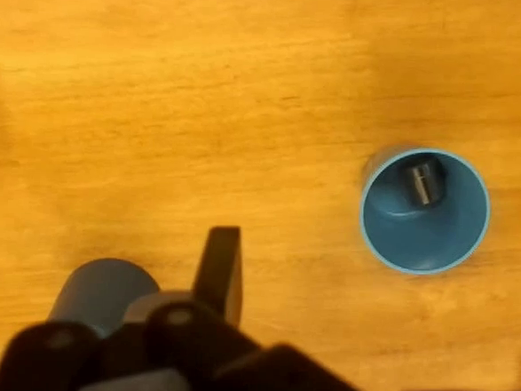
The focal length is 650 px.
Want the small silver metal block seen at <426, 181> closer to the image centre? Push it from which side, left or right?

right

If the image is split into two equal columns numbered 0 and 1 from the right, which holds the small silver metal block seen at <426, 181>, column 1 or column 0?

column 0

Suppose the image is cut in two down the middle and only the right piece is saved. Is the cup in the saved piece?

yes

